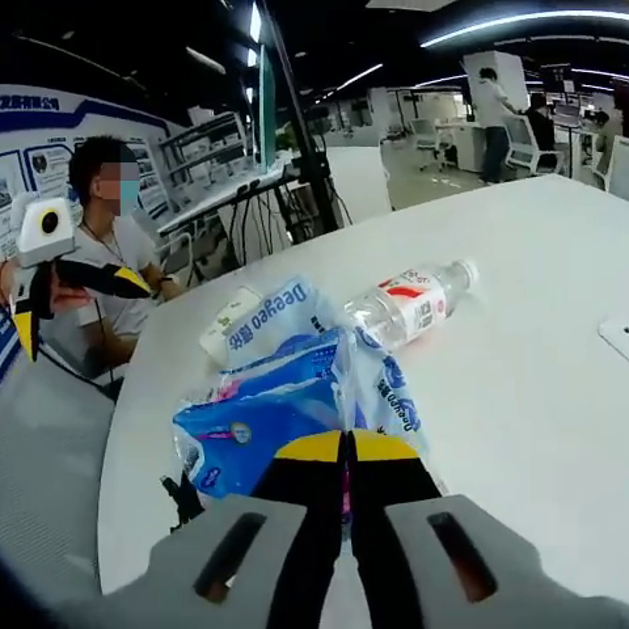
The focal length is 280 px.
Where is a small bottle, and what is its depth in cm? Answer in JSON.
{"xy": [412, 302], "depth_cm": 23.2}
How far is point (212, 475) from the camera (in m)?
0.143
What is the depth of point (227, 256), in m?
2.090
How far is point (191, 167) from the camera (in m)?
4.100
